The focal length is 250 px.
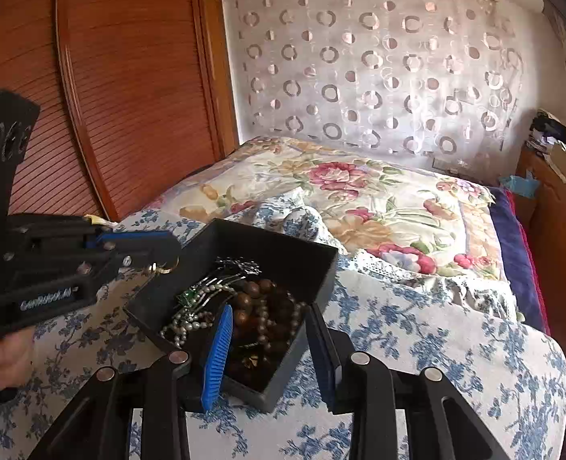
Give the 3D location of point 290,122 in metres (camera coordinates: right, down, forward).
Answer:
(0.072, -0.940, 2.022)

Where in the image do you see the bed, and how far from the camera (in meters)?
(391, 340), 0.183 meters

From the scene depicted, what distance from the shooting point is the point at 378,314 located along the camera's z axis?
0.21 meters

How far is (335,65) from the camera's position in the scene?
1573 mm

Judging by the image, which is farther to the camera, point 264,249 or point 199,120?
point 199,120

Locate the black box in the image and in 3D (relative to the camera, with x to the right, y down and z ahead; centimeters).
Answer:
(230, 235), at (-5.1, 0.5, 24.0)

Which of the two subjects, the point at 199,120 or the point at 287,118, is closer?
the point at 199,120

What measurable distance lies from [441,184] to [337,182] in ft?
1.70

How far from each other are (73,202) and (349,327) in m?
0.95

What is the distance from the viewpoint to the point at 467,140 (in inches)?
55.12

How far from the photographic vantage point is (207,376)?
70mm

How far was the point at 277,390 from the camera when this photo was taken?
136 millimetres

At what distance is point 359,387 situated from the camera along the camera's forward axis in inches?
2.60

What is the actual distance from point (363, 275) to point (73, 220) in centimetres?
26.0

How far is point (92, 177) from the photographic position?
2.260ft

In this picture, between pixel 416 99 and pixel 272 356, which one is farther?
pixel 416 99

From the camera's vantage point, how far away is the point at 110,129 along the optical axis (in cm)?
71.1

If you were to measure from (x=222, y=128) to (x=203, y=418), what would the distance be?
1.39 meters

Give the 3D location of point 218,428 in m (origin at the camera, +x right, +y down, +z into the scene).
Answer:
(-0.045, 0.142, 0.132)
